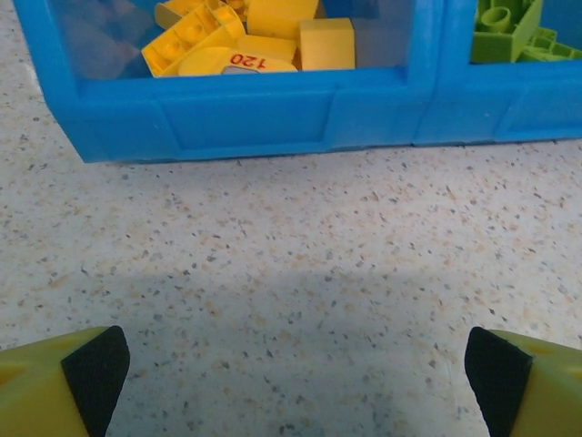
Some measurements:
- the green lego @ (506, 23) offset above or below gripper aim (wrist camera): 0.080 m up
- the green lego @ (506, 23) L/R of the jaws: right
- remaining stroke from the gripper tips to the green lego @ (506, 23): 0.141 m
